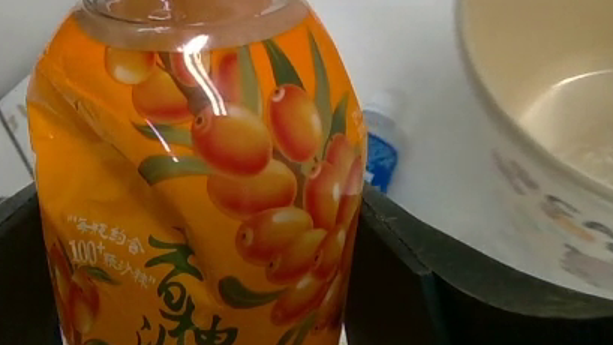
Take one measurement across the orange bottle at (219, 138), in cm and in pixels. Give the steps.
Actual span ≈ 5.8 cm
Edges: (30, 138), (364, 138)
Span in pixels = 364 - 30 = 334 px
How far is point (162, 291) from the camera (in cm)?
9.8
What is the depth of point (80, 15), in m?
0.098
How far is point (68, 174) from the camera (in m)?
0.098
